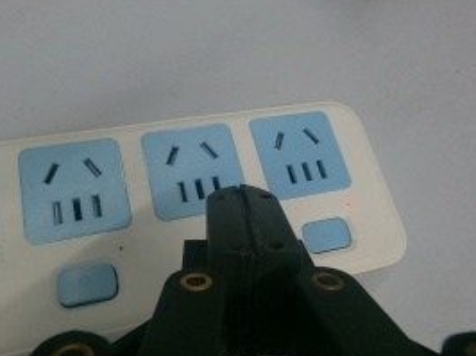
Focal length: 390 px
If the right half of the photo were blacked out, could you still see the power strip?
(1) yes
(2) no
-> 1
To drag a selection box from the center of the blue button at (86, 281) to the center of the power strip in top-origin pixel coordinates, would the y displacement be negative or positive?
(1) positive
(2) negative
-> 2
